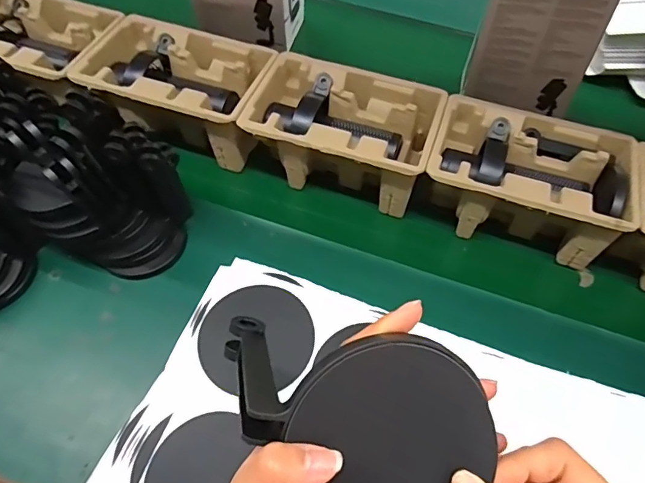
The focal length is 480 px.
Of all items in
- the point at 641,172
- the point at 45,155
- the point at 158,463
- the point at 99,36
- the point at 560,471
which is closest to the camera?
the point at 560,471

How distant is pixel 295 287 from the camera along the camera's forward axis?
0.44m

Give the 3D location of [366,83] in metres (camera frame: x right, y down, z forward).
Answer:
(0.057, -0.202, 0.606)

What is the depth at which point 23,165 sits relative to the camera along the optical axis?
0.53m

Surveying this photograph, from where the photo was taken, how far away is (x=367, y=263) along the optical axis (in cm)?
58.0

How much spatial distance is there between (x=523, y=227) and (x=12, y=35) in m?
0.75

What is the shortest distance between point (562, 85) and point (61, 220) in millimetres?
641

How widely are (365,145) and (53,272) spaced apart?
0.39 m

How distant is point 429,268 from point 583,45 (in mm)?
338

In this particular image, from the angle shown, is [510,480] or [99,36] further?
[99,36]

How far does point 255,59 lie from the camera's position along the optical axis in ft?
2.10

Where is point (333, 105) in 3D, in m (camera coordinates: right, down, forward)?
(0.015, -0.173, 0.608)

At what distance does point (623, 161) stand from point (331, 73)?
36.7cm

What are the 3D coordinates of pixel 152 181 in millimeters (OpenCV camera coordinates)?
(-174, -62, 500)

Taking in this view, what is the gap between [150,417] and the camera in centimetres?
37.9

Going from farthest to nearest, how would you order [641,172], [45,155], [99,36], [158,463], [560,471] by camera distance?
[99,36], [641,172], [45,155], [158,463], [560,471]

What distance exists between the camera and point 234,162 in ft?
2.11

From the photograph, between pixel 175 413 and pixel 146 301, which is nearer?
pixel 175 413

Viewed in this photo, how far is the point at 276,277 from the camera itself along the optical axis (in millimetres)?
450

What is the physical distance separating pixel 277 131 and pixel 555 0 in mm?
357

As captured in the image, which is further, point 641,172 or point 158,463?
point 641,172

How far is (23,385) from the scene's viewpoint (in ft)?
1.64

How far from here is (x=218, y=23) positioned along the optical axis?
76.5 centimetres
